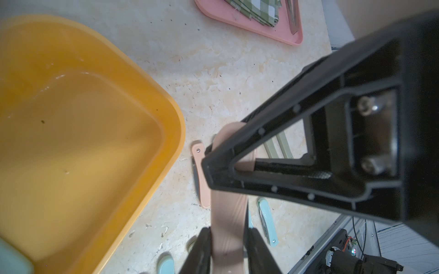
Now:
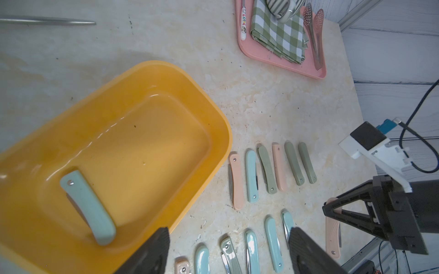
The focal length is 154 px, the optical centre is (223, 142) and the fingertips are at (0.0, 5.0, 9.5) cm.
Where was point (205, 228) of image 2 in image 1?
[167, 235]
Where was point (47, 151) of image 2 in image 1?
out of view
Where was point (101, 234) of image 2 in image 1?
out of view
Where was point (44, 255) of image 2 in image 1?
out of view
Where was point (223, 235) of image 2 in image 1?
[191, 238]
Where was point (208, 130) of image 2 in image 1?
[158, 118]
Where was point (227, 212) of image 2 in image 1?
[194, 212]
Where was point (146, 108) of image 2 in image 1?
[59, 95]
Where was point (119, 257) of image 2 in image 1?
out of view
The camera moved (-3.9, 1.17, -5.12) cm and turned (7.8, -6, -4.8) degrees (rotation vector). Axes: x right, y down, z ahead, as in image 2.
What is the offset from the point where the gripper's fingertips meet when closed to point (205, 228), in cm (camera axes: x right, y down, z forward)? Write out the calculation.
Match in image 1: (167, 235)
Lens distortion: small
With the camera's turn undone = (167, 235) rotated by (-7.8, 6, 4.8) degrees = (171, 257)
Parallax in x = 171 - 205 = -34 px
Pixels from centre = 171 - 223 = -52 px
Depth = (focal length · move right - pixels from centre · move ahead) / parallax = (154 · (-3.9) - (-52) · (-5.12)) / (-34) = (-600.6 - 266.24) / (-34) = -866.84 / (-34) = 25.5 cm
Right of the camera ≈ -3.0 cm
Down from the camera ≈ 13.3 cm
Offset = (right, down, depth) - fingertips = (-3.0, 13.3, 25.5) - (0.0, 5.0, 9.5) = (-3.0, 8.3, 16.0) cm
Between the fingers? no
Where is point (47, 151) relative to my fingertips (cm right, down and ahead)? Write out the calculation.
Match in image 1: out of view, so can't triangulate
Estimated depth ≈ 16.8 cm
Right of the camera = (x - centre x) · depth / focal length = (47 - 223) · 16.8 / 154 = -19.2 cm
Down from the camera = (y - centre y) · depth / focal length = (151 - 142) · 16.8 / 154 = 1.0 cm
Offset = (right, down, depth) - fingertips = (-19.2, 1.0, 16.8) - (0.0, 5.0, 9.5) = (-19.2, -4.0, 7.3) cm
Between the fingers? no
